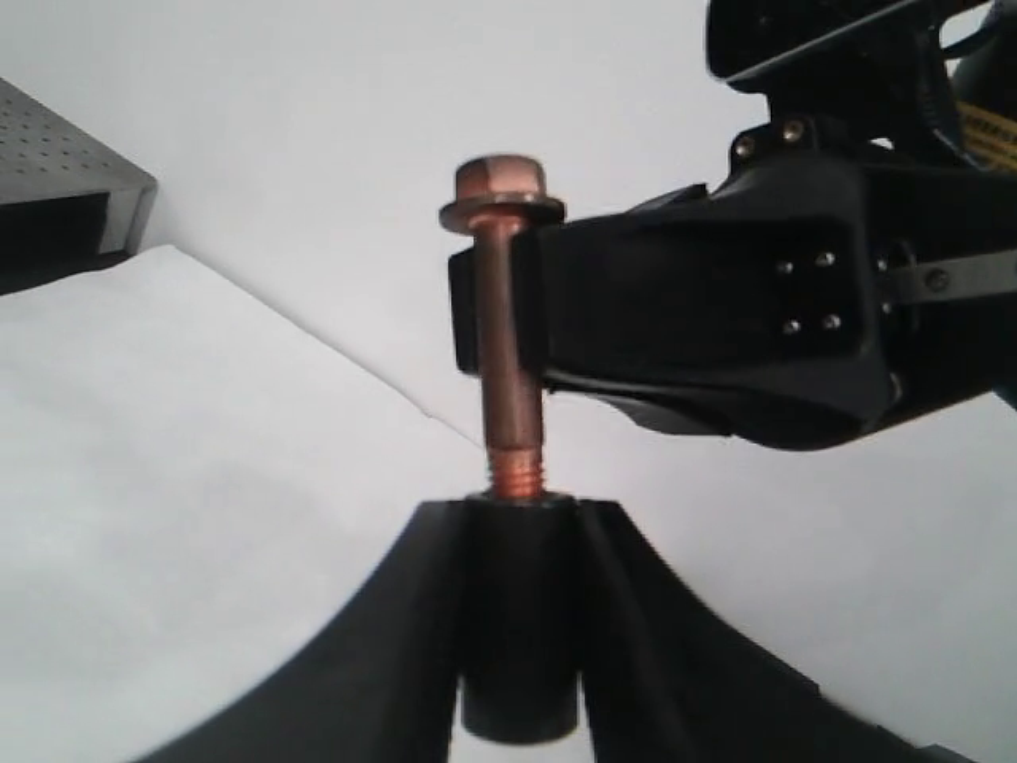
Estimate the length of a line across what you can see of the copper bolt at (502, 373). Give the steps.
Real span ≈ 4.9 cm
Edge pixels: (502, 156), (502, 498)
Span in the image = 498 − 156 = 342 px
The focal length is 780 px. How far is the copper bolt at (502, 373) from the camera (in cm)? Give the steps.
Depth = focal length × real span ÷ span in the image = 780 × 4.9 ÷ 342 = 11.2 cm
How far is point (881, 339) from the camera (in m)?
0.134
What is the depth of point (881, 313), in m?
0.136
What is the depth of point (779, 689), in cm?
6.9
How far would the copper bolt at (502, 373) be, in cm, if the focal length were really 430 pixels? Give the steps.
Depth = focal length × real span ÷ span in the image = 430 × 4.9 ÷ 342 = 6.2 cm
